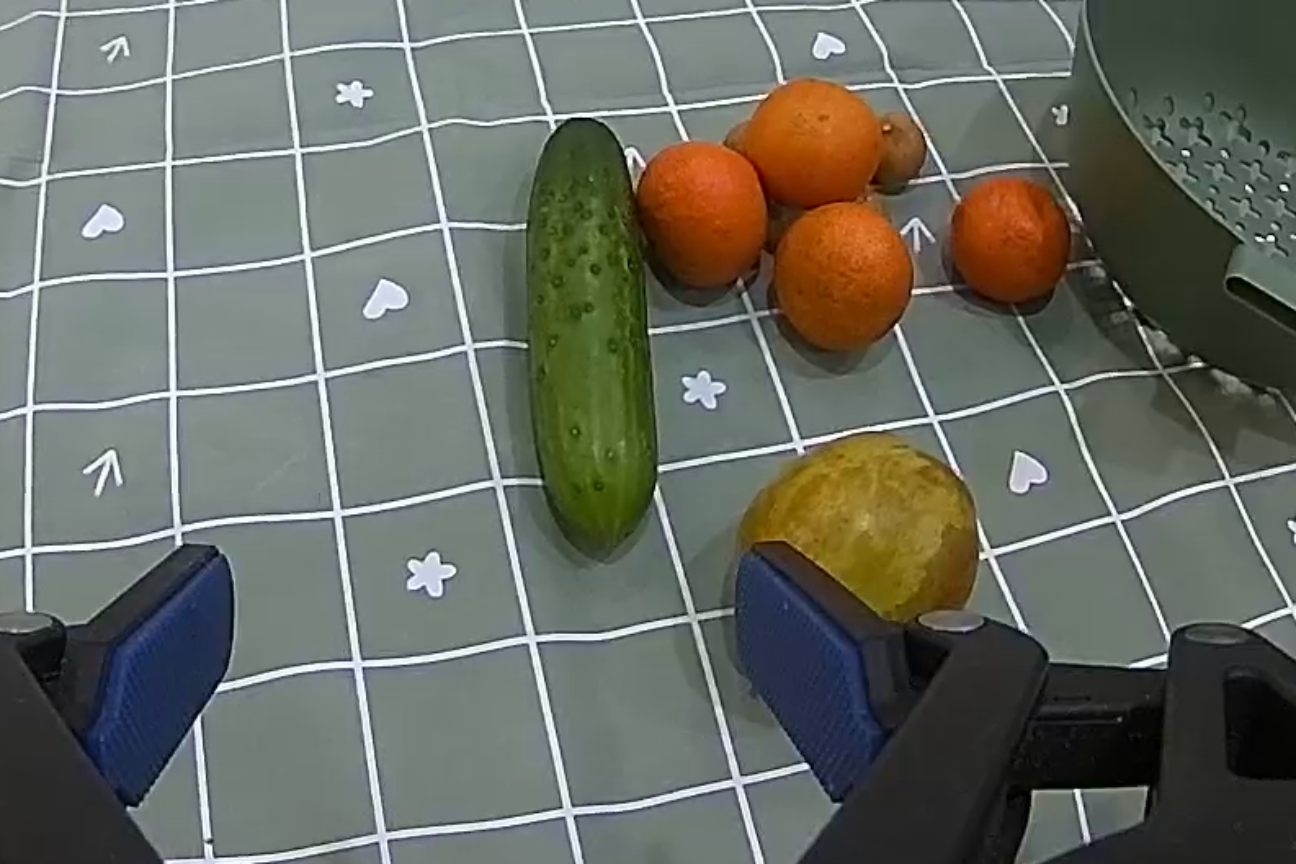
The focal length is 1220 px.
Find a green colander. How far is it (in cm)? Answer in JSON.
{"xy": [1290, 178], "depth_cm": 43.5}
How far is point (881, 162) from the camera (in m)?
0.421
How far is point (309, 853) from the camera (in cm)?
28.3
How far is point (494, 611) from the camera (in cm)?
32.7
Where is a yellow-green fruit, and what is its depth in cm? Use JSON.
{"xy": [871, 510], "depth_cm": 28.1}
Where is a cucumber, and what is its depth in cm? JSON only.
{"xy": [580, 237], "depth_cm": 36.9}
